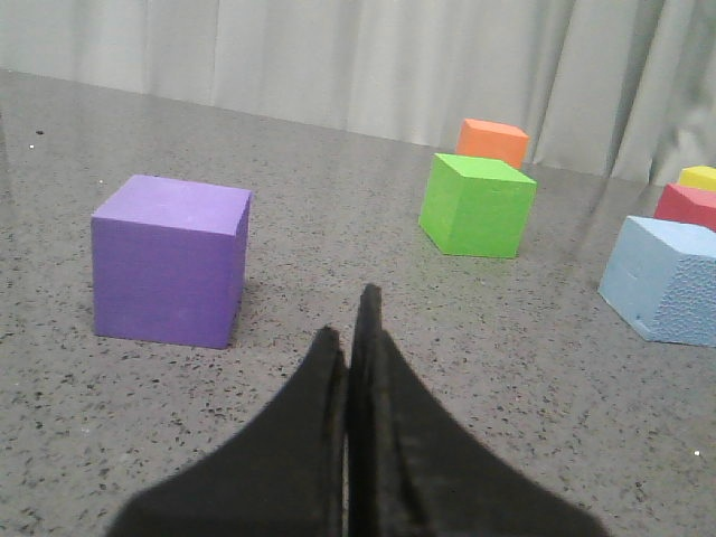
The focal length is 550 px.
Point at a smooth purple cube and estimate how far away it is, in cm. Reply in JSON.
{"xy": [170, 260], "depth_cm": 24.0}
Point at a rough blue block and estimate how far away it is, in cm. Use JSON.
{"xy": [666, 280], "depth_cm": 32.9}
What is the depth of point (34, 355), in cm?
23.5
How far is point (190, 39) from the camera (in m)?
0.72
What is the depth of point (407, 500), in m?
0.07
